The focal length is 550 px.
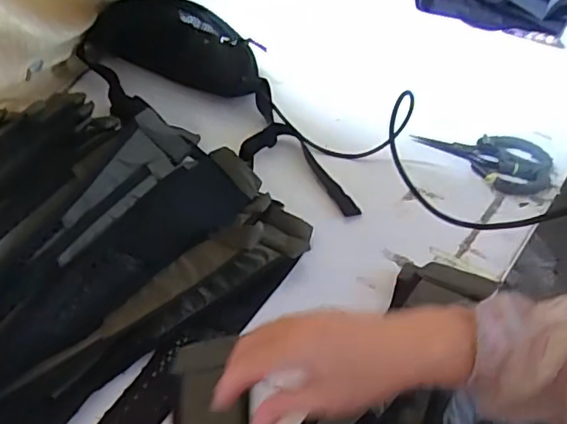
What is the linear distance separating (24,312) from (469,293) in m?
0.426

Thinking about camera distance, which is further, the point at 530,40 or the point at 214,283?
the point at 530,40

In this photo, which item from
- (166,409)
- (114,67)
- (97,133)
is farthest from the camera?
(114,67)

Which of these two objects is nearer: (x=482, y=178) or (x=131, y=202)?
(x=131, y=202)

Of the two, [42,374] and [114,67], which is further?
[114,67]

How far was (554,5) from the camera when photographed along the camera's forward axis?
38.79 inches

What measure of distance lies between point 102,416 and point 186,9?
0.590 metres

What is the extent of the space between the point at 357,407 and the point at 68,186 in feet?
1.255

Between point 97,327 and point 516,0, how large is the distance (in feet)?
3.070

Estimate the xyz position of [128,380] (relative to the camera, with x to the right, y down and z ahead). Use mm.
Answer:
(-144, 156, 511)

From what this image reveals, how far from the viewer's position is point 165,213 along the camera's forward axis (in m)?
0.615

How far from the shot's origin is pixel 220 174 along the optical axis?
2.128ft

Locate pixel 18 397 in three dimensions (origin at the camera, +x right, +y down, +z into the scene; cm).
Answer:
(-22.7, 16.0, 47.6)

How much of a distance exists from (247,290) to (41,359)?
0.202 m

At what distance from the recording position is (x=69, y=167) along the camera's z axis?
0.598 meters

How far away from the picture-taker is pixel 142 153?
616mm

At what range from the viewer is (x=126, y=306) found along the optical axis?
542 mm

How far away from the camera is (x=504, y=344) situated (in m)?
0.358

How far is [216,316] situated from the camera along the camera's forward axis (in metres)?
0.556

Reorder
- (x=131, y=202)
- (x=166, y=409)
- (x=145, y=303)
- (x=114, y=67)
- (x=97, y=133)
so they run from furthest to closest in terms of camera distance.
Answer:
(x=114, y=67)
(x=97, y=133)
(x=131, y=202)
(x=145, y=303)
(x=166, y=409)

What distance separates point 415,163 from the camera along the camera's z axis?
2.397 feet

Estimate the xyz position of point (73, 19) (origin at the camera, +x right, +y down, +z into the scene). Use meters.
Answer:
(-0.284, -0.260, 0.774)

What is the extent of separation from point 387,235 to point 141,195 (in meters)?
0.281
